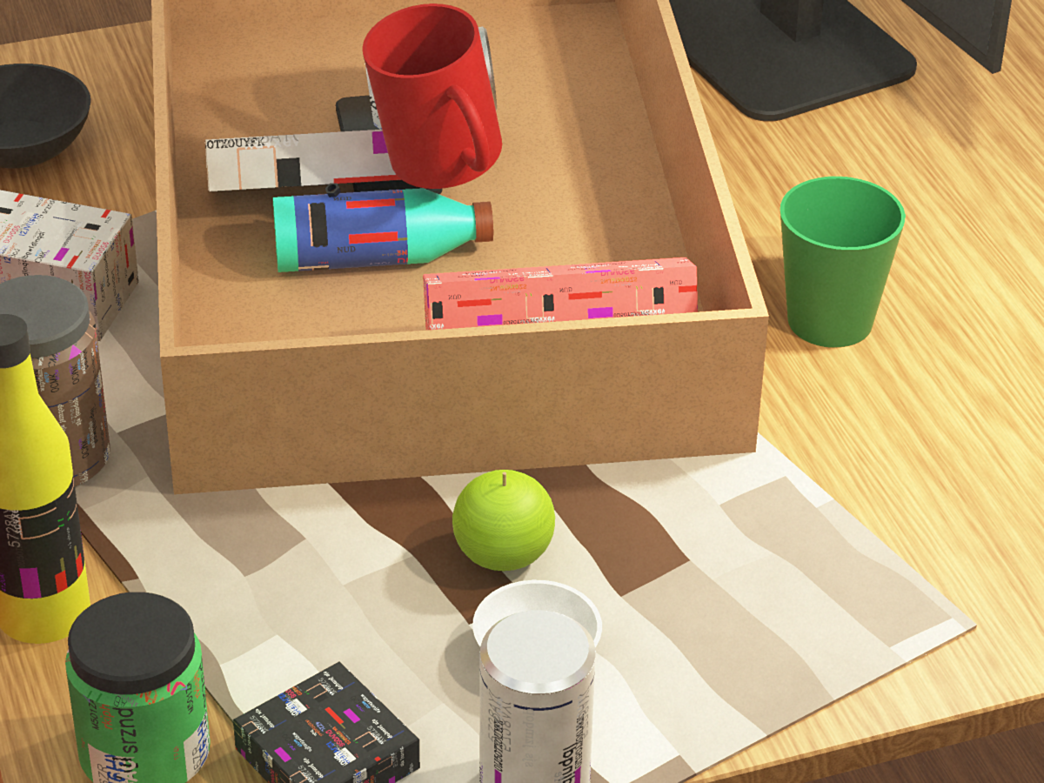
depth separation the can at (536, 699) to the box at (297, 160) (m) = 0.47
estimated depth of the bottle at (373, 229) (m) = 1.89
the point at (63, 493) distance from viewpoint (m) = 1.57
direct distance the bottle at (373, 229)–the box at (297, 160) (m) = 0.08
estimated 3D distance, the point at (63, 493) to the can at (536, 699) (m) = 0.33
camera-to-point at (360, 513) distance (m) = 1.72
estimated depth of the point at (250, 20) (m) = 2.19
